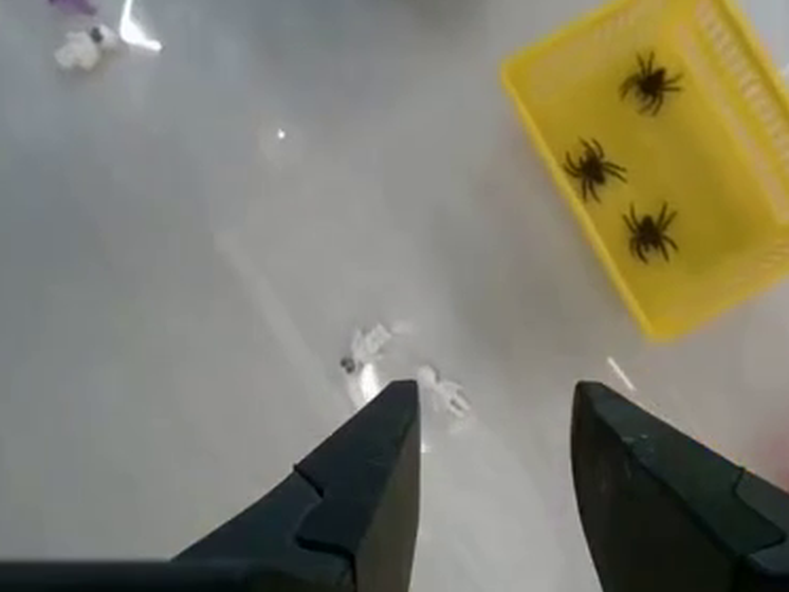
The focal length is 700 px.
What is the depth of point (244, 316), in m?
0.39
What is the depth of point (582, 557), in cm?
37.1
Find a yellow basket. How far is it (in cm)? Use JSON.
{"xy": [720, 159], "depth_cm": 36.9}
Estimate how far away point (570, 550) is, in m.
0.37
